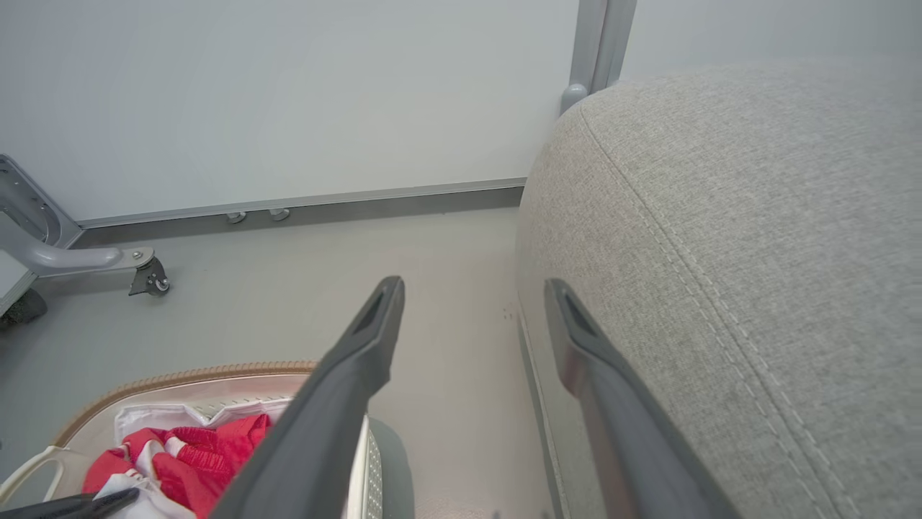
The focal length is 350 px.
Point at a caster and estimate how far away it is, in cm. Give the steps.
Pixel: (152, 282)
Edge pixels: (149, 293), (151, 258)
Span in the image = √((151 − 149)² + (293 − 258)²) = 35 px
True span ≈ 6.0 cm
Distance from the camera = focal length × true span / span in the image = 350 × 6.0 / 35 = 60.0 cm
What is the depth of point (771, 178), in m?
0.167
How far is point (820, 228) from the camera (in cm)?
14.2
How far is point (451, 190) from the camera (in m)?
0.659
